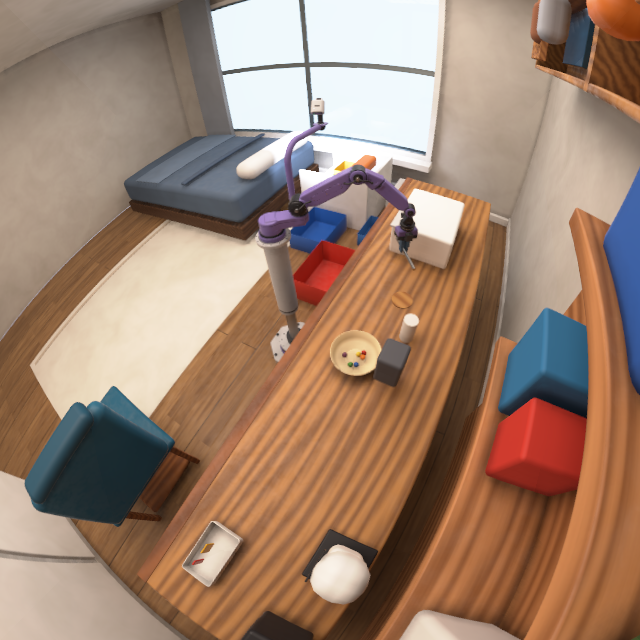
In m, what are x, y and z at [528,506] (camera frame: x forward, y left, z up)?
(0.413, -0.408, -0.365)

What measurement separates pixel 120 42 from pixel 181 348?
4.267m

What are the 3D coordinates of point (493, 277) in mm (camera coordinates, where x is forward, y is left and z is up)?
(2417, -1573, 385)

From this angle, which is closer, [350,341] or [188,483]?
[350,341]

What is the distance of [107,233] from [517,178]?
200.66 inches

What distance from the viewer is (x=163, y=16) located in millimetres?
2349

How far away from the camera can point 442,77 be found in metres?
2.071

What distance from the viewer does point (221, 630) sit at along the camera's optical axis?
584 millimetres

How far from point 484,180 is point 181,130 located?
452.8cm

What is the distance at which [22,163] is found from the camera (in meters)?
1.969

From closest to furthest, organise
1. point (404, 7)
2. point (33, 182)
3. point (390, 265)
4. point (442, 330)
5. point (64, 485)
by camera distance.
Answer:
point (64, 485) < point (442, 330) < point (390, 265) < point (404, 7) < point (33, 182)

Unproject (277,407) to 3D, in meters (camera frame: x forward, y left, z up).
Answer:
(1.091, 0.159, -0.327)

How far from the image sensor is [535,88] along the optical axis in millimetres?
1657

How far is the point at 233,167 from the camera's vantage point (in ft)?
9.248

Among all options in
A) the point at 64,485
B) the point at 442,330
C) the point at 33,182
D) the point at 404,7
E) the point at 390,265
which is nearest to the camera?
the point at 64,485

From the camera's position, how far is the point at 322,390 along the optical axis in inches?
44.22

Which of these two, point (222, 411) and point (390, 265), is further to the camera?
point (222, 411)

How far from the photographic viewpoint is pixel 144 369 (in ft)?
6.769

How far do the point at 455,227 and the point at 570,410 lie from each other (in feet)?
3.902

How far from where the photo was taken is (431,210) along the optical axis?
58.48 inches

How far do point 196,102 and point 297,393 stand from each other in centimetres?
471.8

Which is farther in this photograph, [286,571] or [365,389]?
[365,389]

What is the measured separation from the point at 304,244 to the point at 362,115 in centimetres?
170.0
